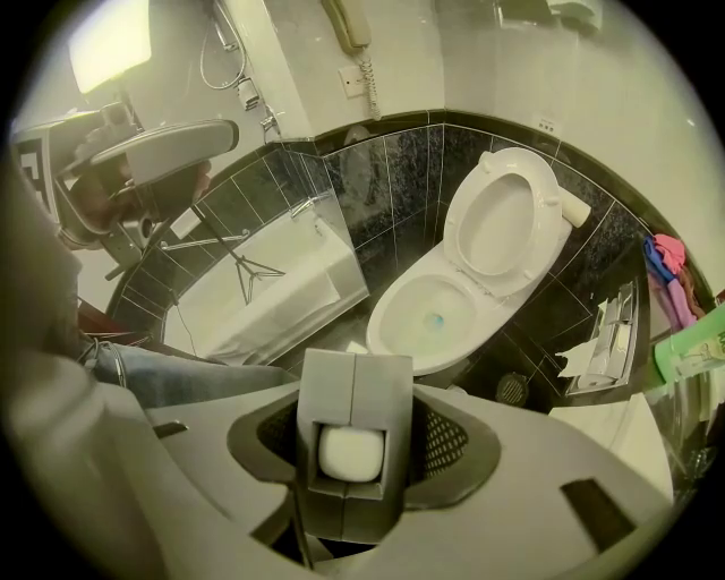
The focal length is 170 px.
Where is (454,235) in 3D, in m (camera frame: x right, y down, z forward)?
(0.321, -0.206, 0.544)

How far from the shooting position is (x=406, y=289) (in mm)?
675

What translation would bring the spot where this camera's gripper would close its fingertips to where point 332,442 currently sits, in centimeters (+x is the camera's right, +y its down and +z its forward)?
(-0.7, 1.3, -4.5)

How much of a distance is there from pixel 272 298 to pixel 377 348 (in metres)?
0.541

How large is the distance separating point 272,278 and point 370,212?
2.220 ft

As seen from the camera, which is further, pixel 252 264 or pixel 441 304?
pixel 252 264

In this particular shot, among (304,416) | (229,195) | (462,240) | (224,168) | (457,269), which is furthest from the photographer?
(229,195)

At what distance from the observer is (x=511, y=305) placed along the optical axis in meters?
0.518

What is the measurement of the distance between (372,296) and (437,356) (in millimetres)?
677

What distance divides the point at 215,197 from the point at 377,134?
3.393 feet

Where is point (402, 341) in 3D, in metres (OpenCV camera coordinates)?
(0.169, 0.208, 0.716)

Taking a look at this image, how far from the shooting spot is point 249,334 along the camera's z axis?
75.3cm

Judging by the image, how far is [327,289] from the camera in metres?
0.851

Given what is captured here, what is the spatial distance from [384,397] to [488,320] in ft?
2.025

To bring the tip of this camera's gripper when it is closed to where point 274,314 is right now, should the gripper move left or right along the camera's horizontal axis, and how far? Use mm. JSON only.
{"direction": "left", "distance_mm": 420}

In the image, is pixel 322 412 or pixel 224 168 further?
pixel 224 168

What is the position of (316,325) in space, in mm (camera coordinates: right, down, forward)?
(-287, 197, 1017)

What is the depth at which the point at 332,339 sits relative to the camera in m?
1.039

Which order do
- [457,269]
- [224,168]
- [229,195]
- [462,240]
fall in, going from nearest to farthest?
[462,240] < [457,269] < [224,168] < [229,195]

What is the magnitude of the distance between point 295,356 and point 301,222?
856mm

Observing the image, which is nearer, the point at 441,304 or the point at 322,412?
the point at 322,412

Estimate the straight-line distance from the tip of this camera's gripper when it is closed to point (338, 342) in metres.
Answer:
0.962

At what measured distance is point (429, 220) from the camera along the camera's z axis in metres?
0.919

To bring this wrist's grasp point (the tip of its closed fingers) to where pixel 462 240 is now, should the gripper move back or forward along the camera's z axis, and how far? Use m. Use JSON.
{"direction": "forward", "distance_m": 0.424}

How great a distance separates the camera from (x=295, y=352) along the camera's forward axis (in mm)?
1020

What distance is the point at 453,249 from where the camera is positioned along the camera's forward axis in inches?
22.91

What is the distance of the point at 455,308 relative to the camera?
27.08 inches
